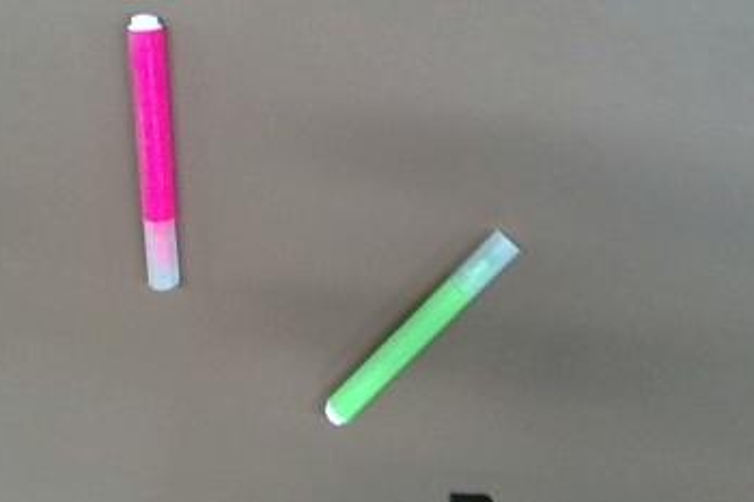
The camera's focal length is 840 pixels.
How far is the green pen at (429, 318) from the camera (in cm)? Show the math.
Actual size: about 13.3 cm
Edge pixels: (329, 419), (510, 238)
Apparent size = sqrt((510 - 329)^2 + (419 - 238)^2) = 256 px
Distance = focal length * actual size / apparent size = 840 * 13.3 / 256 = 43.6 cm
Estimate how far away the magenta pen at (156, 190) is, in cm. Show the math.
Actual size: about 13.3 cm
Edge pixels: (145, 13), (163, 288)
Apparent size = sqrt((163 - 145)^2 + (288 - 13)^2) = 276 px
Distance = focal length * actual size / apparent size = 840 * 13.3 / 276 = 40.5 cm
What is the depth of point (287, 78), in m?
0.393
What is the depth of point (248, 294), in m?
0.426
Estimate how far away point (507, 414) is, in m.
0.447
